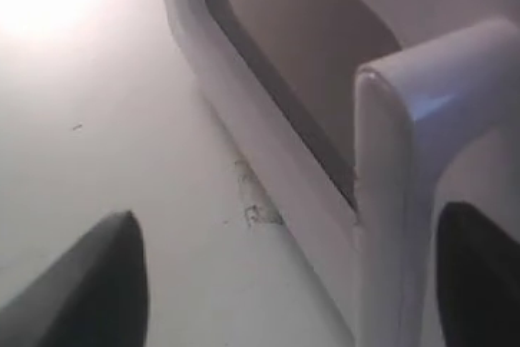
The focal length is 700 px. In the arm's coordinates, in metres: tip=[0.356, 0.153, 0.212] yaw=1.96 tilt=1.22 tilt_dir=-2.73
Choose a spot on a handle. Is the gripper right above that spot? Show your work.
Handle: pixel (430, 96)
Where the gripper would land: below the picture
Gap right in the picture ~ 0.028 m
Gap up in the picture ~ 0.021 m
Picture right, in the arm's axes = (cos(yaw), sin(yaw)) = (cos(1.96), sin(1.96)) = (-0.379, 0.925)
Picture up, in the arm's axes = (-sin(yaw), cos(yaw)) = (-0.925, -0.379)
Move = gap right * picture right + gap up * picture up = 0.028 * (-0.379, 0.925) + 0.021 * (-0.925, -0.379) = (-0.030, 0.018) m
Goal = tip + move = (0.356, 0.153) + (-0.030, 0.018) = (0.326, 0.171) m
Distance to move = sqrt((-0.030)**2 + 0.018**2) = 0.035 m
Lined up (within 0.02 m)? 0.035 >= 0.02, so no
